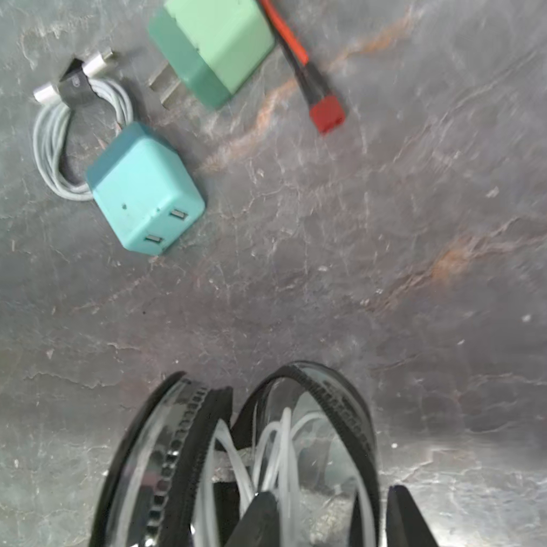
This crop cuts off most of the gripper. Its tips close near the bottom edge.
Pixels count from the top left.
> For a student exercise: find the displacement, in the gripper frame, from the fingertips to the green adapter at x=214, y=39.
2.0 inches to the left; 4.6 inches up; 5.1 inches forward
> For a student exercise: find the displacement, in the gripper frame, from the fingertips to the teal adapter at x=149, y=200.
3.3 inches to the left; 2.2 inches up; 4.3 inches forward
